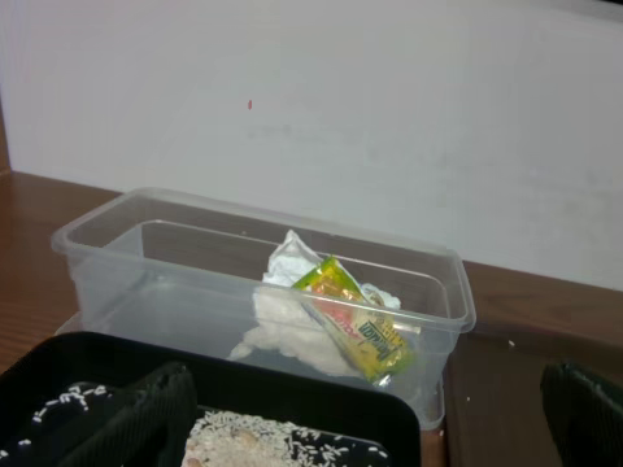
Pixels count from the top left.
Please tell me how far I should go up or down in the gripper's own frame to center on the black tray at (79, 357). 0.147 m down
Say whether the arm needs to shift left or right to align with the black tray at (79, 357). left
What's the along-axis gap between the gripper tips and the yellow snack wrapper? 0.177 m
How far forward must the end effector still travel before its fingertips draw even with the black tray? 0.168 m
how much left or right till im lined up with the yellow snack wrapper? 0.004 m left
